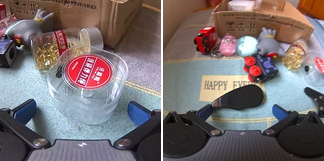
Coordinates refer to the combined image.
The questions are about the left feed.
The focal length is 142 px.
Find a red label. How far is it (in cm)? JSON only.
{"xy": [87, 79], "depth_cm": 12.7}
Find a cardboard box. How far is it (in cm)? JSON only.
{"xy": [76, 7], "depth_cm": 19.4}
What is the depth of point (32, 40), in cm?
16.1
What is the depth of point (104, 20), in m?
0.186
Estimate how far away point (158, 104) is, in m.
0.151
